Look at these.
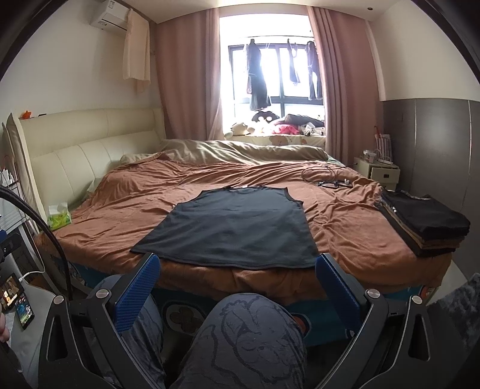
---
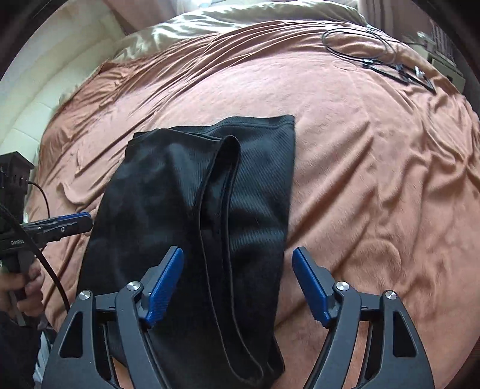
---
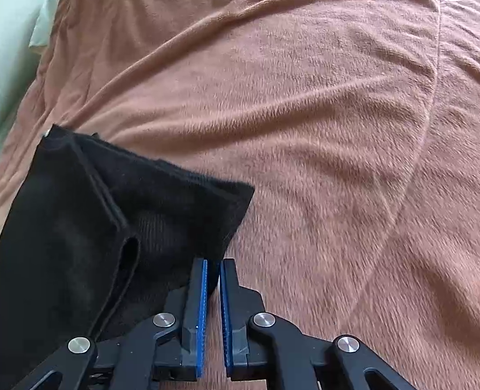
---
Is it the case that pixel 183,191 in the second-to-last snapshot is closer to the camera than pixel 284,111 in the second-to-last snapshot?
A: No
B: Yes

B

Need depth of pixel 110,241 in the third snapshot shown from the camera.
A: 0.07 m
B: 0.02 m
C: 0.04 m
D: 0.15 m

D

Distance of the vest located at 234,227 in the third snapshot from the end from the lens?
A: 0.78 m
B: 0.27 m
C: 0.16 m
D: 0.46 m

D

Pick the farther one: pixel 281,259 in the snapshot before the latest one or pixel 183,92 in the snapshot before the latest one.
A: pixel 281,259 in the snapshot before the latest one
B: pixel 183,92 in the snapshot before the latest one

B

